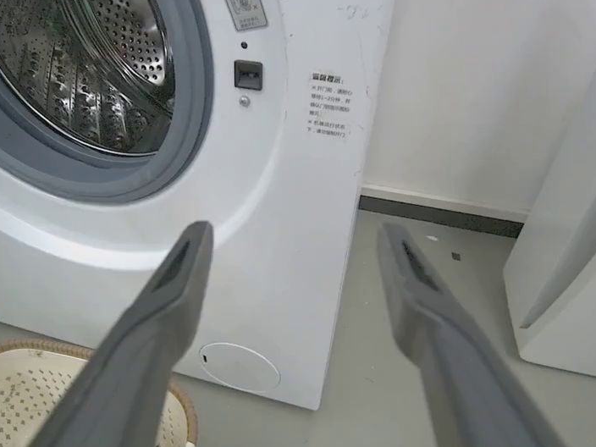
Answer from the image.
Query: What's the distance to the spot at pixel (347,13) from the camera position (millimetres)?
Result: The depth is 264 mm.
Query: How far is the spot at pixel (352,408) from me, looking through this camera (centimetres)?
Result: Roughly 62.4 cm from the viewpoint.
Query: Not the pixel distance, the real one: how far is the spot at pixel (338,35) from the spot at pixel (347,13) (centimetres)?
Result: It comes to 1.5 cm.
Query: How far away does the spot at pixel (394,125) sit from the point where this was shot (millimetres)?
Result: Roughly 855 mm.
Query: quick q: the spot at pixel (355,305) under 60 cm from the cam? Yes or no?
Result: no
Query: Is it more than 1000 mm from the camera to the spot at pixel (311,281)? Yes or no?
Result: no
